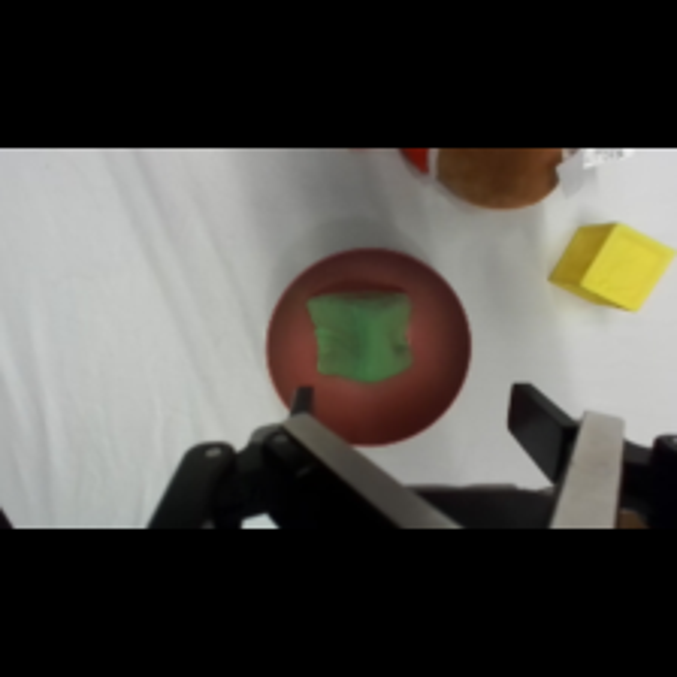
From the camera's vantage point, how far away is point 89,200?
0.341 meters

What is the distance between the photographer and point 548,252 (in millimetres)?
341

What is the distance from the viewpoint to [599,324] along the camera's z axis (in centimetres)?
35.6

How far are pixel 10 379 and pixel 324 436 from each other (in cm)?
44.6

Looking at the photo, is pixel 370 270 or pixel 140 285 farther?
pixel 140 285

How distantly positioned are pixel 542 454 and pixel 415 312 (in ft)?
0.764

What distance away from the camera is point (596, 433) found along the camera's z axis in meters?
0.100

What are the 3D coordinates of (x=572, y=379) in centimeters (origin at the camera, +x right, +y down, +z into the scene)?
(23.6, 3.7, 37.0)

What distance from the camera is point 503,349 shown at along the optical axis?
0.365m

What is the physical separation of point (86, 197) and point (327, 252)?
0.757 ft

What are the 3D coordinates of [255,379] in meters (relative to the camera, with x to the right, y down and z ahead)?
(-0.088, 0.038, 0.381)

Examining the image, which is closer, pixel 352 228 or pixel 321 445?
pixel 321 445

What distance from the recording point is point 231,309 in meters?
0.363

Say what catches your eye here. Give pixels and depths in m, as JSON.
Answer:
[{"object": "pink bowl", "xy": [439, 385], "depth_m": 0.340}, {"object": "green block", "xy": [361, 333], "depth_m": 0.337}, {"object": "yellow cube", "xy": [612, 264], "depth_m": 0.295}, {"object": "white counter", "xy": [137, 303], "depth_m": 0.364}]

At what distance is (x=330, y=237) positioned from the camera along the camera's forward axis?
34.4cm

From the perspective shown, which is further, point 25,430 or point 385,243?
point 25,430

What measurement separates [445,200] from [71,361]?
0.407 m

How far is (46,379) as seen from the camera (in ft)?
1.261
